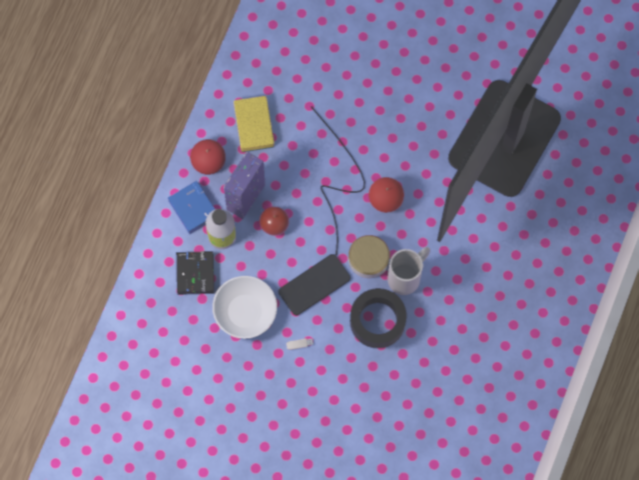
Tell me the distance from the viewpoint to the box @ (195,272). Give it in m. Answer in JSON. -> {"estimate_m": 4.26}
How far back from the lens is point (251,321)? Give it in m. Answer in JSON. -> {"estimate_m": 4.26}
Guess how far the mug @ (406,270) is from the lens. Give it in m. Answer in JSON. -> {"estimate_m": 4.29}
